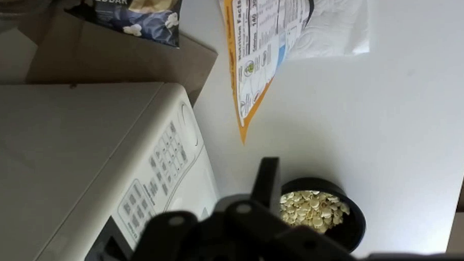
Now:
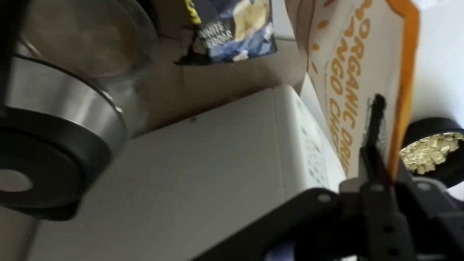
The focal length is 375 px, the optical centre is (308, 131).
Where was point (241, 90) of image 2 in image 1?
[135, 77]
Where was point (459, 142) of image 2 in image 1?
[343, 215]
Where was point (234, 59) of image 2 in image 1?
[124, 28]
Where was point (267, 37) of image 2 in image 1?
[167, 25]
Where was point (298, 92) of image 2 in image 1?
[192, 98]
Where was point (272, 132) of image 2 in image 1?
[137, 115]
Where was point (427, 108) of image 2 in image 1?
[319, 167]
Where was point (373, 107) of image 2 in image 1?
moved
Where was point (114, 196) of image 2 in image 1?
out of view
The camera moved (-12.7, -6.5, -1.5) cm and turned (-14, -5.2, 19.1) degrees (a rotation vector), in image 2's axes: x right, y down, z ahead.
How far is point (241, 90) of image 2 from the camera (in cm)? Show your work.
Match in image 1: (135, 77)
Lens distortion: small
With the camera's turn undone = (135, 77) rotated by (14, 5.2, -19.1) degrees = (144, 41)
Parallax in x = 144 - 241 = -97 px
Pixels from centre = 144 - 308 = -164 px
Depth = (focal length * move right - pixels from centre * move ahead) / parallax = (375 * (-12.7) - (-164) * (-1.5)) / (-97) = (-4762.5 - 246) / (-97) = -5008.5 / (-97) = 51.6 cm
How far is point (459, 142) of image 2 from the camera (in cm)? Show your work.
Match in image 1: (343, 215)
Lens distortion: small
With the camera's turn undone = (343, 215) rotated by (14, 5.2, -19.1) degrees = (387, 103)
Parallax in x = 387 - 459 = -72 px
Pixels from centre = 387 - 308 = 79 px
Depth = (focal length * move right - pixels from centre * move ahead) / parallax = (375 * (-12.7) - 79 * (-1.5)) / (-72) = (-4762.5 - (-118.5)) / (-72) = -4644 / (-72) = 64.5 cm
